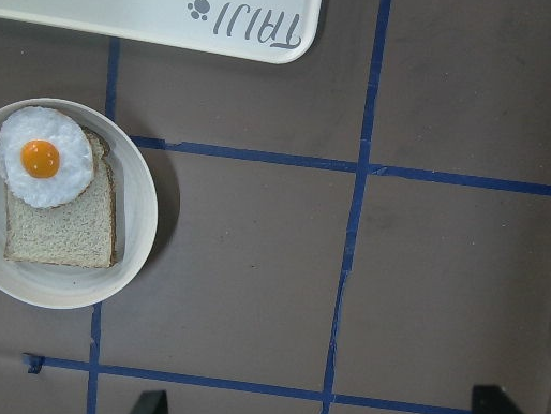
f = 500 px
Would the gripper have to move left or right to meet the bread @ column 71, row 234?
left
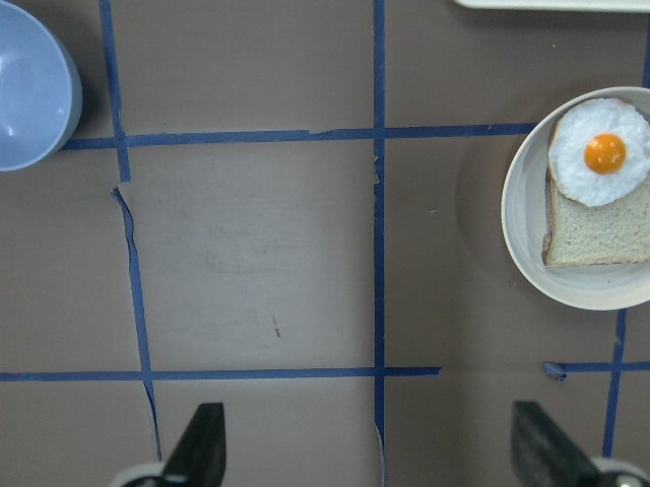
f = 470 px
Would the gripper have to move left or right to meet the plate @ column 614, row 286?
right
